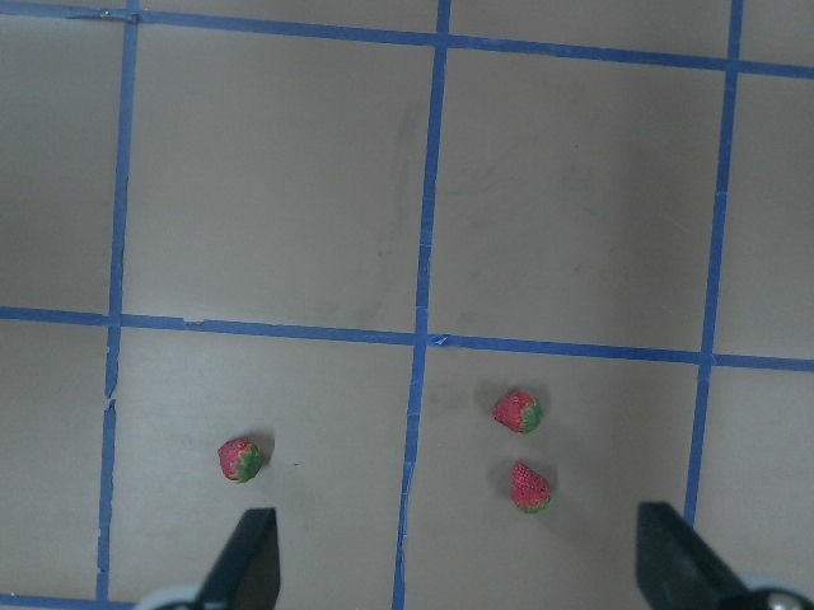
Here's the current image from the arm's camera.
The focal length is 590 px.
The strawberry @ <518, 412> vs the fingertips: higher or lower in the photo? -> Higher
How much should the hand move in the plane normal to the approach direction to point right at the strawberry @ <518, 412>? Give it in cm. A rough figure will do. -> Right 7 centimeters / down 6 centimeters
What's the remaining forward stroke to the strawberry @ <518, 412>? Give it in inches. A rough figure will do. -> 12 inches
